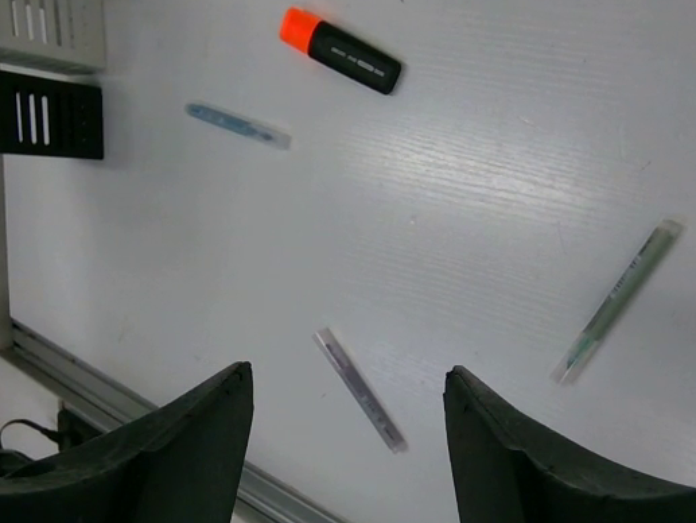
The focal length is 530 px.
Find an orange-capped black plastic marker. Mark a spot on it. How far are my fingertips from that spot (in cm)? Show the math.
Where the fingertips would meet: pixel (346, 375), depth: about 14.9 cm
Orange-capped black plastic marker: pixel (333, 47), depth: about 38.2 cm
Forward = object depth - fingertip depth = 38.2 - 14.9 = 23.3 cm
Right of the fingertips: about -1.9 cm
Down from the fingertips: about -20.7 cm
Total distance = sqrt(forward^2 + right^2 + down^2) = sqrt(23.3^2 + (-1.9)^2 + (-20.7)^2) = 31.2 cm
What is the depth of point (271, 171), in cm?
45.2
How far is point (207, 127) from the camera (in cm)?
48.2
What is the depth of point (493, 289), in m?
0.366
